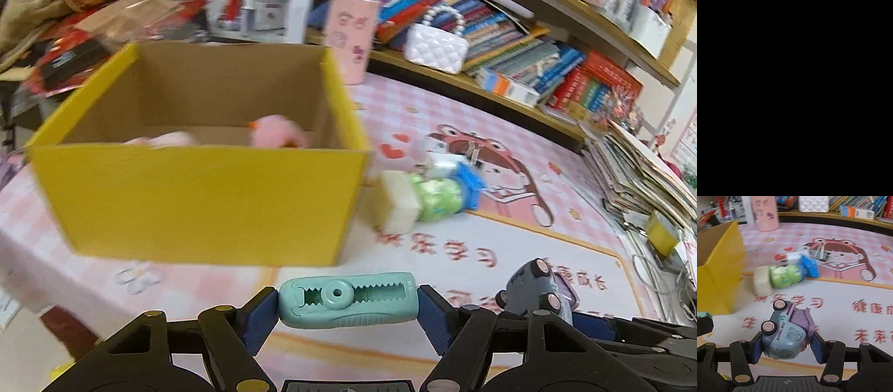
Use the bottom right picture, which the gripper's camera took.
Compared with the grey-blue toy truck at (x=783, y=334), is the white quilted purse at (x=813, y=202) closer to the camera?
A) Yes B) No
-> B
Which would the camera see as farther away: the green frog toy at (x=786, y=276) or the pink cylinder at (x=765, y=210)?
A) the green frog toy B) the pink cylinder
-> B
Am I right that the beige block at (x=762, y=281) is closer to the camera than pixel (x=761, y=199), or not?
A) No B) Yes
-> B
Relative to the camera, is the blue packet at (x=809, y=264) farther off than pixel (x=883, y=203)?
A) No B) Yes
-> A
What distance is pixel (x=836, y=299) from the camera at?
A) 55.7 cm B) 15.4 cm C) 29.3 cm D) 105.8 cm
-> C
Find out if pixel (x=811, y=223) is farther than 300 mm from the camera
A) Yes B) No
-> A
